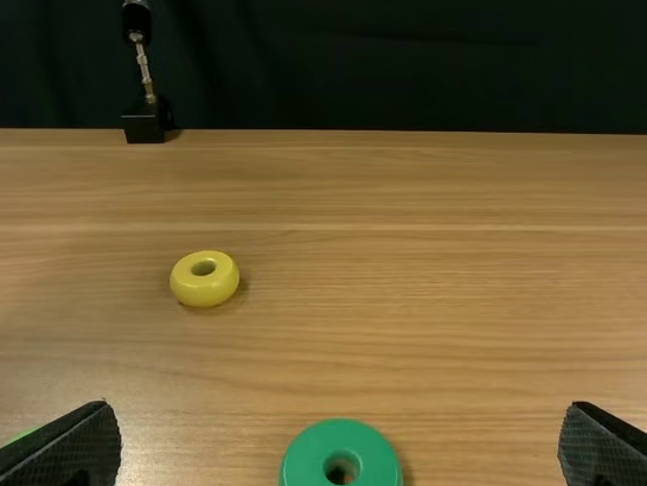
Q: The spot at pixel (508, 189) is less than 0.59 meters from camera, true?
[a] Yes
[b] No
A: [a] Yes
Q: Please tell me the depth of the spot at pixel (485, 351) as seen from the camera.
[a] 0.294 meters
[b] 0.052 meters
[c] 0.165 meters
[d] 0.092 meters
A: [a] 0.294 meters
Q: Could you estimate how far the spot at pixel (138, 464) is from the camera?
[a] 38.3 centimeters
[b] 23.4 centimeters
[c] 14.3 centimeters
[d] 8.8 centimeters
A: [b] 23.4 centimeters
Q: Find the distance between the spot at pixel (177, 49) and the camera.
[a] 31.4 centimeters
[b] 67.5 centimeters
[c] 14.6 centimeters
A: [b] 67.5 centimeters
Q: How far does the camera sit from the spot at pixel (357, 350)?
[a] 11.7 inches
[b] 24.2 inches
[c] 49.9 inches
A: [a] 11.7 inches
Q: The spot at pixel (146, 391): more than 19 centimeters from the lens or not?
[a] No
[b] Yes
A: [b] Yes
